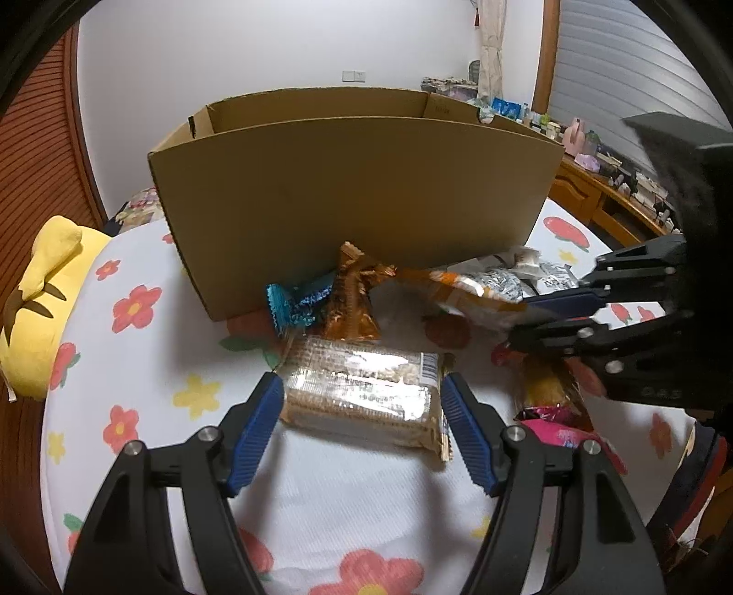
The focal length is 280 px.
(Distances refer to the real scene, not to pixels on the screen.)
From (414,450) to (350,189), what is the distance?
0.141m

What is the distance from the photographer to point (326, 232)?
157 millimetres

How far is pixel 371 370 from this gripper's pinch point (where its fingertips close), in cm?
0.8

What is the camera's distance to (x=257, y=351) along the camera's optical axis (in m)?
0.164

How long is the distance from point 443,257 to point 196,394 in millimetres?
203

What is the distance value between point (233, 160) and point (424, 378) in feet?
0.455

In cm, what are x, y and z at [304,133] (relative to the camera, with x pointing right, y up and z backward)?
(-2.7, 7.7, -10.8)

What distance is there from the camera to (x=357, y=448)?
129 mm

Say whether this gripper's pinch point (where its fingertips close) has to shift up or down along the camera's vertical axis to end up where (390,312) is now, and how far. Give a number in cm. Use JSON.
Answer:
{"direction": "up", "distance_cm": 2.9}

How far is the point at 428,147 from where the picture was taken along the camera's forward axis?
0.136 metres

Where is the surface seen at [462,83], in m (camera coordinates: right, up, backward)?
(0.716, 1.611, -1.480)

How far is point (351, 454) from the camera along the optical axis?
126 millimetres

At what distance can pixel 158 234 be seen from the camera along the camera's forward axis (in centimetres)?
25.1

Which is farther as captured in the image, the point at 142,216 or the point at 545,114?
the point at 545,114

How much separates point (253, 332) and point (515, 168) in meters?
0.221

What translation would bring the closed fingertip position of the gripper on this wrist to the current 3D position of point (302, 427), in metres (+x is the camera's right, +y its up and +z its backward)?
(-0.032, -0.029, -0.003)

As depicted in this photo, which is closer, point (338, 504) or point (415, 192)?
point (338, 504)

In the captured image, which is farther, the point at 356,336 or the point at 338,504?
the point at 356,336

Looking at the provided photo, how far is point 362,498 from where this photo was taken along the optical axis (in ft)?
0.363

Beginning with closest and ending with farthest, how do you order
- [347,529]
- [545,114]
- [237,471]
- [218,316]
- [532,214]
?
[237,471] → [347,529] → [218,316] → [532,214] → [545,114]

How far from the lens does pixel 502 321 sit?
0.483 feet

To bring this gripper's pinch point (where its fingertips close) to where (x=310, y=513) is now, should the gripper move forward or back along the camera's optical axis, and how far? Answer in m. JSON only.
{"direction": "back", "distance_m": 0.027}

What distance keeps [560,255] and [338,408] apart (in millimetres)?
297

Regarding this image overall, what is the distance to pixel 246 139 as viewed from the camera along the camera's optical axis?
0.100m

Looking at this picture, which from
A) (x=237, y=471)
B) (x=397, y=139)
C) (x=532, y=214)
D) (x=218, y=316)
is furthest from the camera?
(x=532, y=214)

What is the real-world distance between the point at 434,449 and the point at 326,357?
7.2 centimetres

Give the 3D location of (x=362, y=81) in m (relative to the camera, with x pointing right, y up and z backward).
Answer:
(-0.016, 1.581, -1.530)
